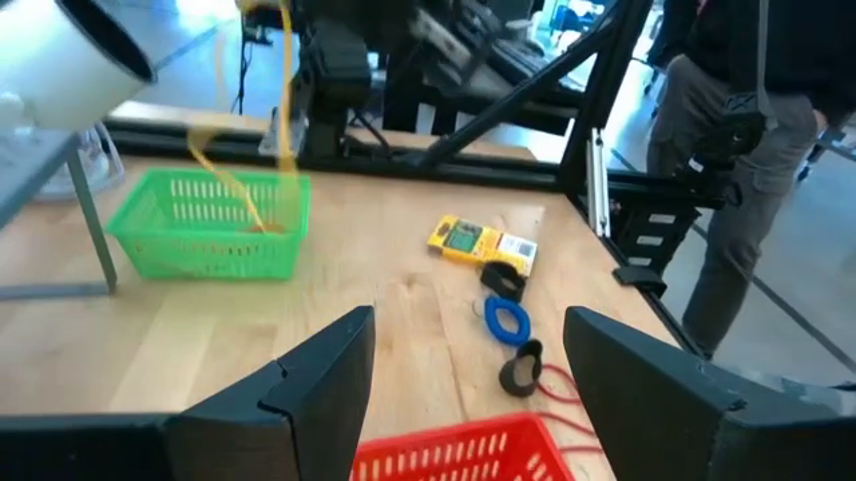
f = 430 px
- How close are the fingertips to the green basket at x=174, y=207, distance-wise? Measure in mm. Return JSON.
- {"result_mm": 425}
